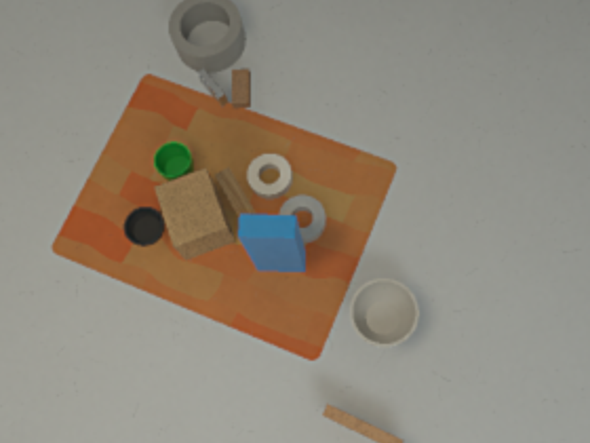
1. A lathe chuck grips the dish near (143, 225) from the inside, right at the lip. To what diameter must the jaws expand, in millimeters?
52
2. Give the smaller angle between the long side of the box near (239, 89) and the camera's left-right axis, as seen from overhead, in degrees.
89
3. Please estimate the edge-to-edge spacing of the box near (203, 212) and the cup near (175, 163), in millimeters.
18
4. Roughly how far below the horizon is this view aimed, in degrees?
72
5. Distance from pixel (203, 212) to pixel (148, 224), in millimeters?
117
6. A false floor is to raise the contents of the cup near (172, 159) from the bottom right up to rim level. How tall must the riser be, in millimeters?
37
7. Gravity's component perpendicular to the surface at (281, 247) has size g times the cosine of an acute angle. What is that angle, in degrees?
89
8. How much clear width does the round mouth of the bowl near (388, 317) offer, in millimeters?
82
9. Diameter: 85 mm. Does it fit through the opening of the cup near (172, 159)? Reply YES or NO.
NO
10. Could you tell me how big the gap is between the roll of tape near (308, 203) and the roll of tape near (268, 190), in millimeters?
17
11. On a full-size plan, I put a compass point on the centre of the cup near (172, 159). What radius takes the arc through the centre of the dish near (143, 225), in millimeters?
101
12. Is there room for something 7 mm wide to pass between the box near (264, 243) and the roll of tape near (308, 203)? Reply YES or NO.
YES
